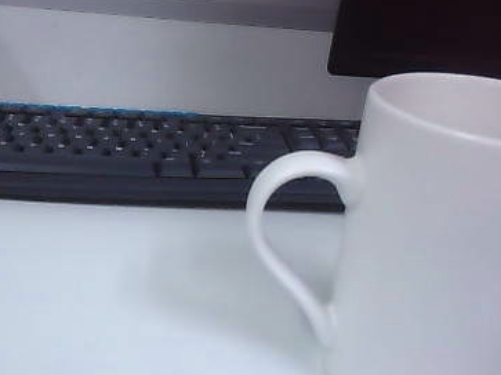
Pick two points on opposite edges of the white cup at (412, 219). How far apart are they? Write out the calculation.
True size ≈ 13.5 cm
Edges: (328, 374), (489, 79)
Size in pixels = √((489 − 328)² + (374 − 79)²) = 336 px
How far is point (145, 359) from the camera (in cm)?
27.6
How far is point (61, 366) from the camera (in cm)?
26.8
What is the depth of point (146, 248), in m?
0.36
